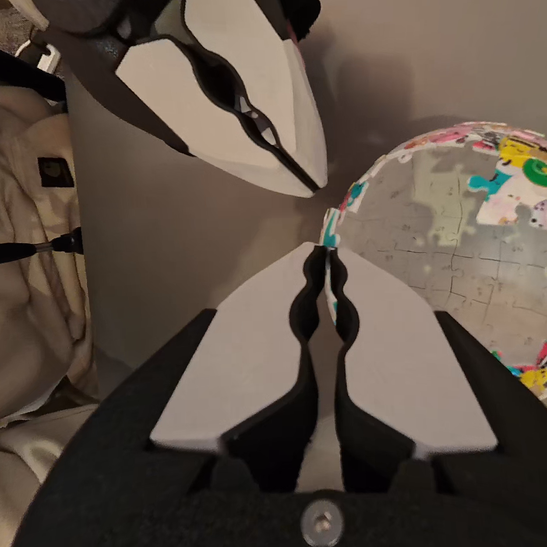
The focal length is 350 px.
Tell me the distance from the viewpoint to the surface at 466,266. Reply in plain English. 0.106 metres, roughly.
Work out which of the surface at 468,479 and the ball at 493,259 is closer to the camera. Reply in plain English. Pretty sure it's the surface at 468,479.
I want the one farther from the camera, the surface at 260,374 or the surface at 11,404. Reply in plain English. the surface at 11,404
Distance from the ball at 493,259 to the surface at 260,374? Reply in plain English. Just about 0.080 metres.
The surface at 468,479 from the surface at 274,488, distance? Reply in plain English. Roughly 0.309 metres in a straight line.
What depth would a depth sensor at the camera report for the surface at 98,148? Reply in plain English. 0.380 metres.
